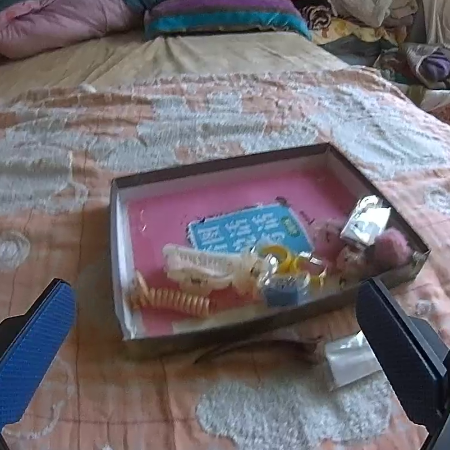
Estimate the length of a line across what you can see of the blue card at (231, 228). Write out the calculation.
True size ≈ 13.0 cm
Endpoints: (188, 228), (303, 228)
Size in the image = 303 - 188 = 115 px
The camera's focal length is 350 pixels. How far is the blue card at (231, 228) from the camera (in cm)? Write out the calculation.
Distance from the camera = focal length · true size / size in the image = 350 · 13.0 / 115 = 39.6 cm
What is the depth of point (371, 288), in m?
0.098
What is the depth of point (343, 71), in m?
0.777
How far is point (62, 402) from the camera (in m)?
0.225
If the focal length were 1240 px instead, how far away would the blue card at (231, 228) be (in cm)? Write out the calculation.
Distance from the camera = focal length · true size / size in the image = 1240 · 13.0 / 115 = 140.2 cm
